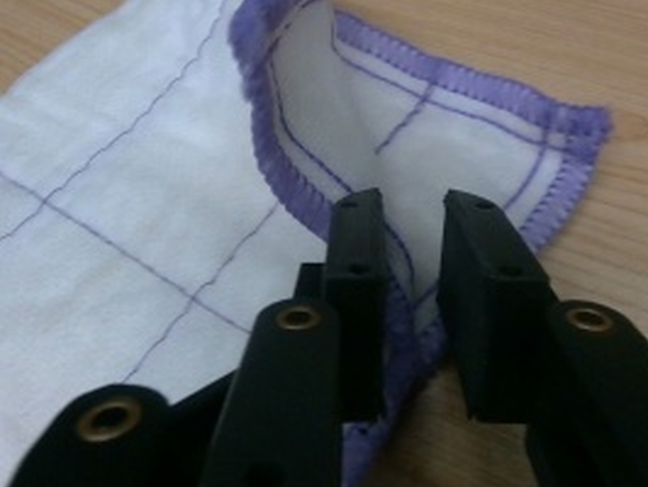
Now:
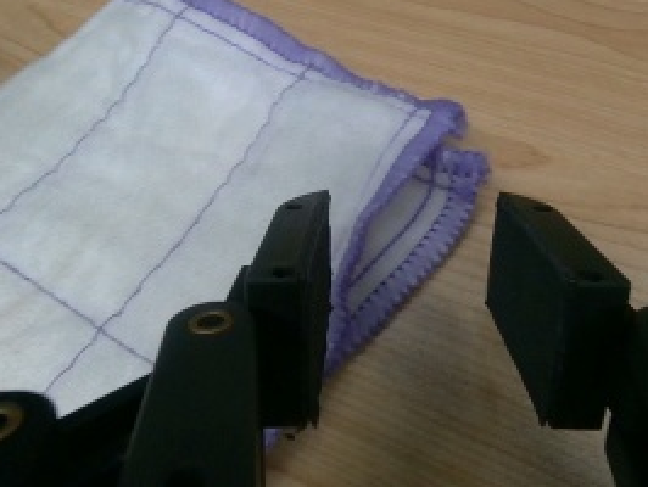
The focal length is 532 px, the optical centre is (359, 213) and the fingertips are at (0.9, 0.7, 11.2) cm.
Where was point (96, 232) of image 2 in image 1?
[182, 194]
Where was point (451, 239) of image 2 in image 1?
[571, 204]
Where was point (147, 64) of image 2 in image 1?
[220, 17]
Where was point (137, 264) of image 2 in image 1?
[230, 229]
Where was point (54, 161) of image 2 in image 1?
[130, 120]
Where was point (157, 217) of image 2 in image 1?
[247, 181]
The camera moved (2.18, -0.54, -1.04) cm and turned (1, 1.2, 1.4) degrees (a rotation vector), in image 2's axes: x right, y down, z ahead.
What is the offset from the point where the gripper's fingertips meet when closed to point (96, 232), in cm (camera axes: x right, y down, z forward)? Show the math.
In image 1: (182, 194)
Lens distortion: small
Corrected for the turn = (182, 194) rotated by (-1, -1.2, -1.4) degrees = (169, 208)
Parallax in x = 169 - 96 = 73 px
Pixels from centre = 169 - 359 = -190 px
Depth = (focal length * move right - pixels from centre * move ahead) / parallax = (532 * 2.18 - (-190) * (-1.04)) / 73 = (1159.76 - 197.6) / 73 = 962.16 / 73 = 13.2 cm
Right of the camera = (x - centre x) * depth / focal length = (96 - 359) * 13.2 / 532 = -6.5 cm
Down from the camera = (y - centre y) * depth / focal length = (232 - 213) * 13.2 / 532 = 0.5 cm
From the fingertips = (right, down, depth) - fingertips = (-6.5, 0.5, 13.2) - (0.9, 0.7, 11.2) = (-7.4, -0.2, 2.0) cm
Would the fingertips close on that exact spot? no
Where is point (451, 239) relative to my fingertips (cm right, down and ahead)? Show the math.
In image 1: (571, 204)
Lens distortion: small
Corrected for the turn = (571, 204) rotated by (-1, -1.2, -1.4) degrees = (558, 208)
Parallax in x = 558 - 451 = 107 px
Pixels from centre = 558 - 359 = 199 px
Depth = (focal length * move right - pixels from centre * move ahead) / parallax = (532 * 2.18 - 199 * (-1.04)) / 107 = (1159.76 - (-206.96)) / 107 = 1366.72 / 107 = 12.8 cm
Right of the camera = (x - centre x) * depth / focal length = (451 - 359) * 12.8 / 532 = 2.2 cm
Down from the camera = (y - centre y) * depth / focal length = (239 - 213) * 12.8 / 532 = 0.6 cm
From the fingertips = (right, down, depth) - fingertips = (2.2, 0.6, 12.8) - (0.9, 0.7, 11.2) = (1.3, -0.1, 1.6) cm
Would the fingertips close on that exact spot? maybe
